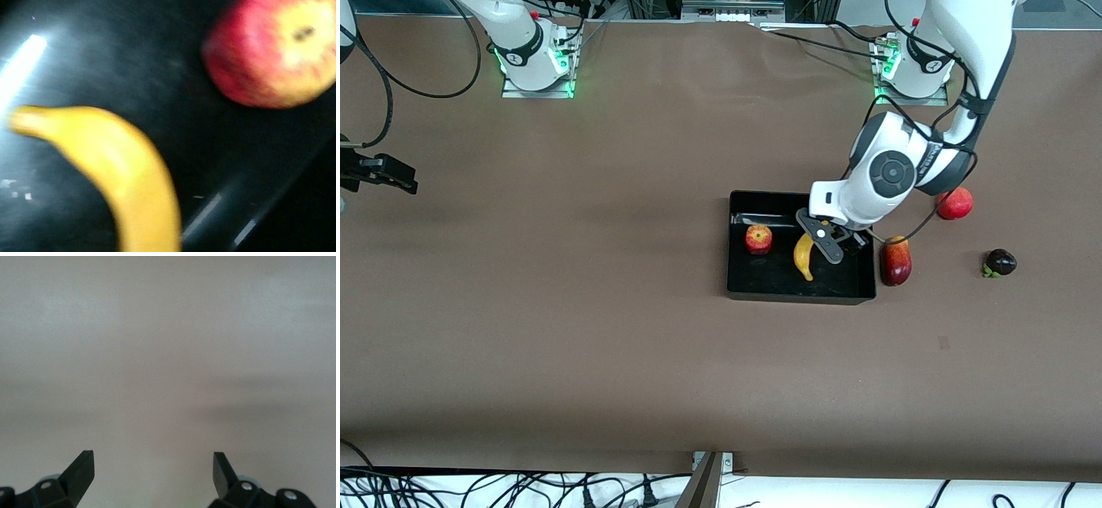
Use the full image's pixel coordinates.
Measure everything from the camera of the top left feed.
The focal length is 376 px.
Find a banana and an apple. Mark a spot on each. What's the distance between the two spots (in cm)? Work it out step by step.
Banana: pixel (131, 231), depth ≈ 18.4 cm
Apple: pixel (280, 33), depth ≈ 17.0 cm
Difference across the image ≈ 11.4 cm
Depth difference = 18.4 − 17.0 = 1.4 cm
Total distance = √(difference across the image² + depth difference²) = √(11.4² + 1.4²) = 11.5 cm
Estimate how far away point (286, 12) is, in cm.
16.8
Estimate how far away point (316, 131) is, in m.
0.251
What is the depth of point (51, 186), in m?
0.232
